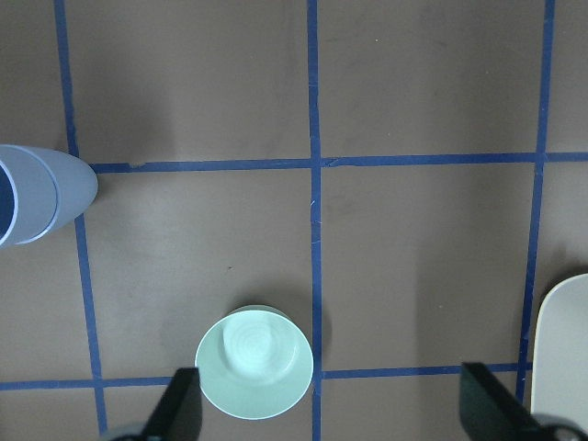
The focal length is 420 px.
Prompt: What is the depth value of the spot at pixel (189, 394)? Answer in a sentence.
Response: The estimated depth of the spot at pixel (189, 394) from the camera is 13 centimeters.

Prompt: At what distance from the camera does the spot at pixel (446, 258) appear? Answer in a sentence.
Response: From the lens, the spot at pixel (446, 258) is about 46 centimeters away.

Prompt: The spot at pixel (218, 215) — depth? Answer in a sentence.
Response: Seen from the camera, the spot at pixel (218, 215) lies at a depth of 44 centimeters.

Prompt: Depth to the spot at pixel (553, 31), please. Answer in a sentence.
Response: Judging by eye, the spot at pixel (553, 31) is 42 centimeters from the camera.

Prompt: Distance of the spot at pixel (288, 215) from the lens? Tell me briefly.
Response: The depth at the spot at pixel (288, 215) is 45 centimeters.

Prompt: Range to the spot at pixel (202, 118)? Answer in a sentence.
Response: The spot at pixel (202, 118) appears at a camera distance of 43 centimeters.

Prompt: What depth does the camera see the spot at pixel (552, 368) at? Answer in a sentence.
Response: From where the picture was taken, the spot at pixel (552, 368) is about 48 centimeters away.

